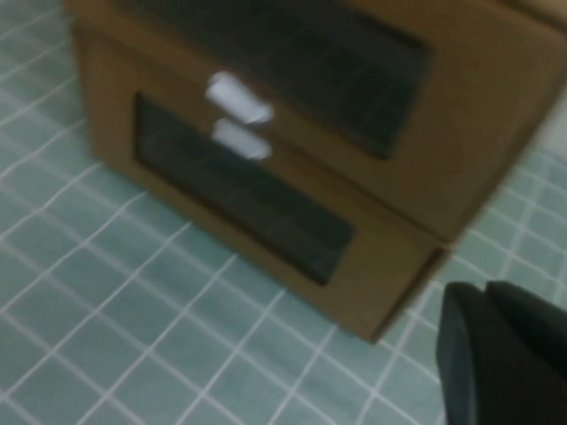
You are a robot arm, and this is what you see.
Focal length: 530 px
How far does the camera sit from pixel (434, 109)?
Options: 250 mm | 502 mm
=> 250 mm
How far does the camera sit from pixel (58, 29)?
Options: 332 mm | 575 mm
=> 575 mm
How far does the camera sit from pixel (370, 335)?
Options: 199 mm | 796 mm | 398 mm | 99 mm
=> 398 mm
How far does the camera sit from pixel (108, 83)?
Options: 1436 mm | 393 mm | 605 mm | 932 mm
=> 393 mm
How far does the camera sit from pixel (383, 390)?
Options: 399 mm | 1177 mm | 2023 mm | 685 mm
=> 399 mm
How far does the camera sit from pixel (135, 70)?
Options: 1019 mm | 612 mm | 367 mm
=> 367 mm
